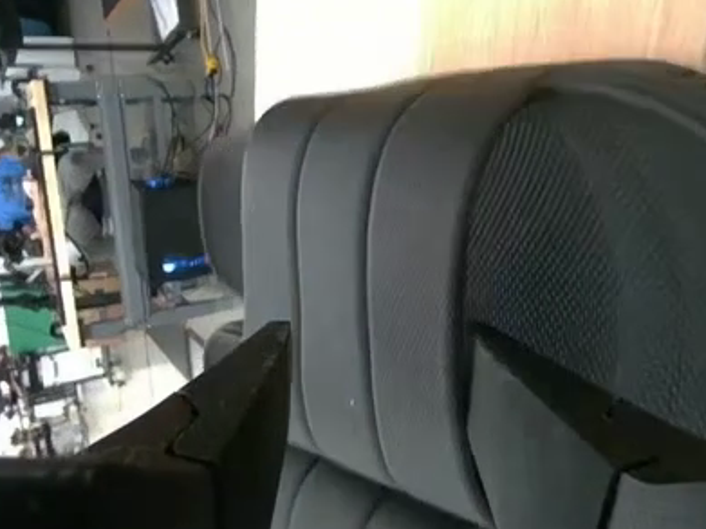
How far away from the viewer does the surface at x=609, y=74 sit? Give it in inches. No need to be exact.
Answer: About 4in.
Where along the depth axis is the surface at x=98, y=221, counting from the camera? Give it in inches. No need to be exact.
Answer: About 136in.
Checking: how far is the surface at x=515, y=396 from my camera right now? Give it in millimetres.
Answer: About 80mm.
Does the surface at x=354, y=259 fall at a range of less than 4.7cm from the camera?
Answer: No.
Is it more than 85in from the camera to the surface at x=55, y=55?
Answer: Yes.
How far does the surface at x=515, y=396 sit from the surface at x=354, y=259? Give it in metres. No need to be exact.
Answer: About 0.04m.
